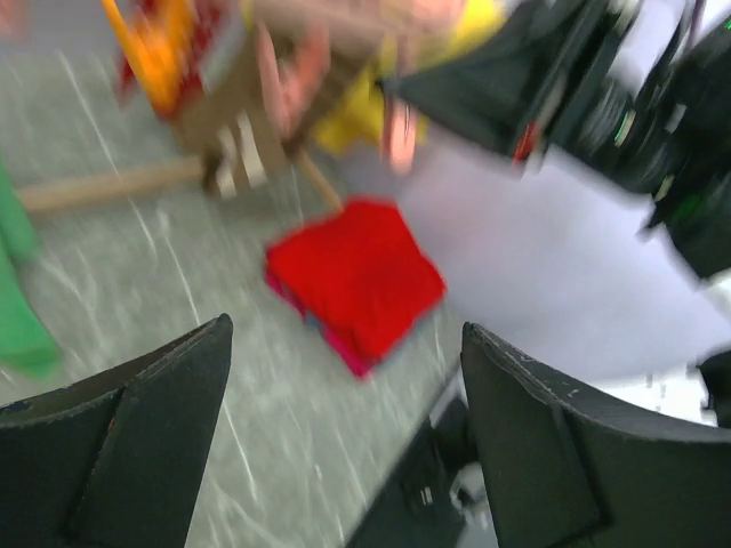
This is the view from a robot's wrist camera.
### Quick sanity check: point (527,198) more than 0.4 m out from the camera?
yes

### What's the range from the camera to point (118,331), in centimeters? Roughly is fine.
47 cm.

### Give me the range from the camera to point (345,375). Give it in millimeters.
I'd say 618 mm.

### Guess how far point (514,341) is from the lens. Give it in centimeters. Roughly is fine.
The camera is 85 cm from point (514,341).

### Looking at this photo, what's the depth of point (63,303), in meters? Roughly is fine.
I'd estimate 0.45 m.

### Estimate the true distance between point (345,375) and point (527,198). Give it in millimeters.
Looks like 404 mm.

